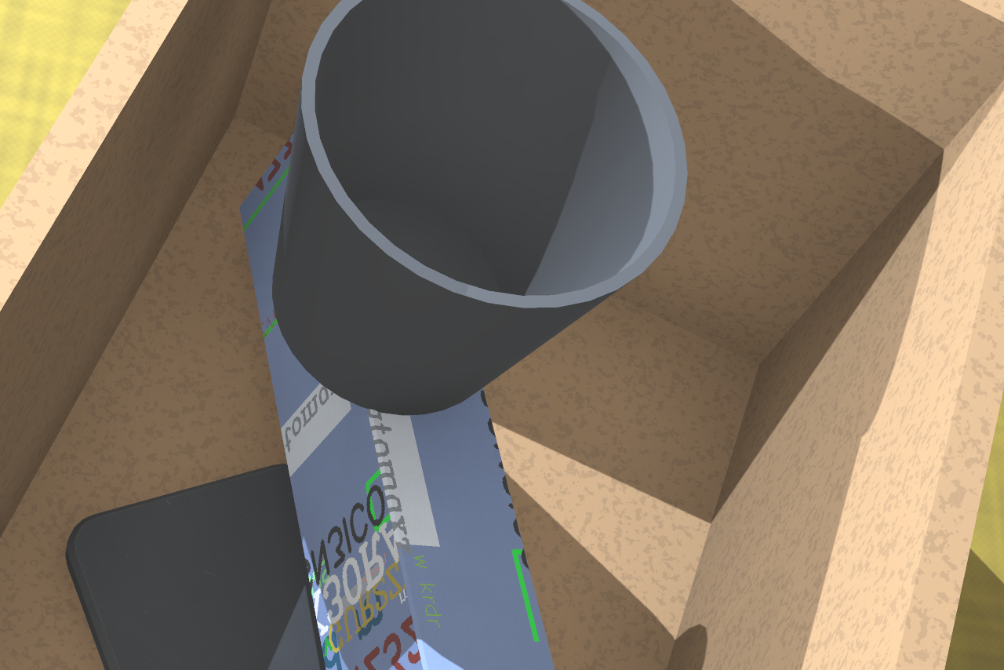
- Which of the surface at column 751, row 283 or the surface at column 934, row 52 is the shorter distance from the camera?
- the surface at column 934, row 52
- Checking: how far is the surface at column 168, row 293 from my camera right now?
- 558 millimeters
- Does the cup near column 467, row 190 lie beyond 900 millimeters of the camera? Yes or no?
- no
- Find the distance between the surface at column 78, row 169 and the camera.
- 371 millimeters
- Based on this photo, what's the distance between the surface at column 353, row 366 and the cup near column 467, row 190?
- 67 millimeters
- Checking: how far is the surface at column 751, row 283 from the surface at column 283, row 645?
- 179 millimeters
